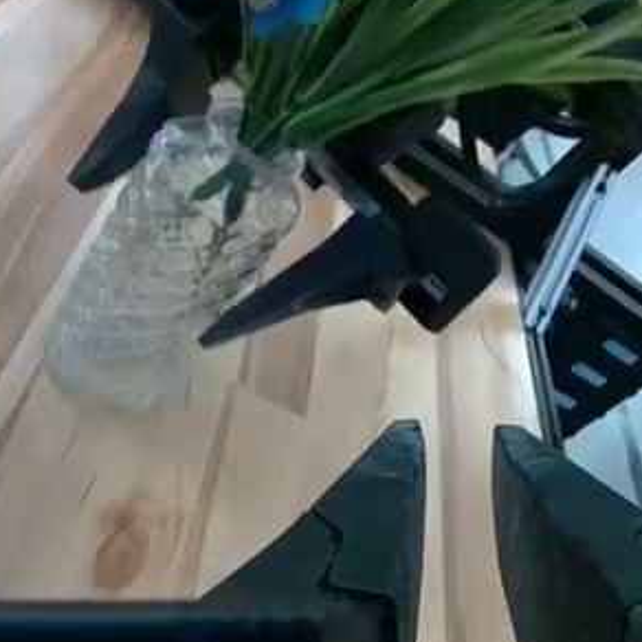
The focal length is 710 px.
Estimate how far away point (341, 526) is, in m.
0.072
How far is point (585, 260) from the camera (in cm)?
72.5
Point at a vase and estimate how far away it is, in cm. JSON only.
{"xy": [183, 245], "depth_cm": 25.2}
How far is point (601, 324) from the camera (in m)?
0.732
